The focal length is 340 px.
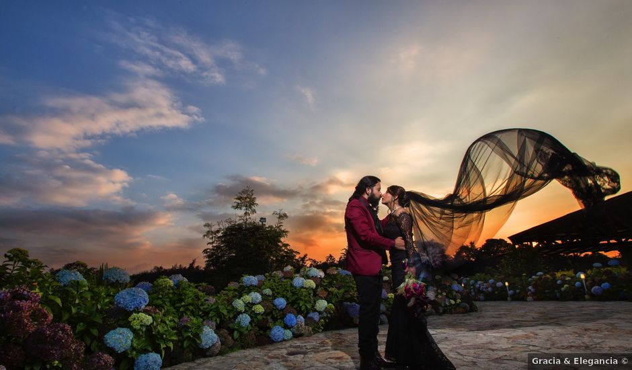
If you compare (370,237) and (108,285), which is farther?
(108,285)

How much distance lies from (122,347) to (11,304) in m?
1.17

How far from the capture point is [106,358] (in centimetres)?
332

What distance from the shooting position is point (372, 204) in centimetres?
397

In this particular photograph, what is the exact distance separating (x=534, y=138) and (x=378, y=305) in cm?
465

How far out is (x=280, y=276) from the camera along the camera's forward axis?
7066 millimetres

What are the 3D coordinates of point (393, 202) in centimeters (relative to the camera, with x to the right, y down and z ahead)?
(99, 23, 436)

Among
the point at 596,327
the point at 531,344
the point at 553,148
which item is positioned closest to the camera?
the point at 531,344

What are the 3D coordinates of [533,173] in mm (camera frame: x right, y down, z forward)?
(3810, -206, 5988)

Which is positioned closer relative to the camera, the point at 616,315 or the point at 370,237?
the point at 370,237

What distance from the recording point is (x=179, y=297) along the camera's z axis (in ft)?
16.0

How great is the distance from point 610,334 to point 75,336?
260 inches

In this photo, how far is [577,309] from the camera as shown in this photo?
7809 millimetres

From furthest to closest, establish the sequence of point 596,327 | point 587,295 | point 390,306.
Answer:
1. point 587,295
2. point 390,306
3. point 596,327

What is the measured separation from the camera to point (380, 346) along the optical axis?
4824 millimetres

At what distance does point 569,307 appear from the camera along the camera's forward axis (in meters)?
8.23

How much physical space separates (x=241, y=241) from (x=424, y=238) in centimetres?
1436

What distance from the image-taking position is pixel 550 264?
1349 centimetres

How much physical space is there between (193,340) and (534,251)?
519 inches

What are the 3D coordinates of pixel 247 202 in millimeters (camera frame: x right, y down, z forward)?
(-4312, 1073, 21391)

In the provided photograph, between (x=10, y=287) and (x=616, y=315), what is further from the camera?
(x=616, y=315)

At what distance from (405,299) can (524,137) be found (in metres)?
4.27

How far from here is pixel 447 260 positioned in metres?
6.05
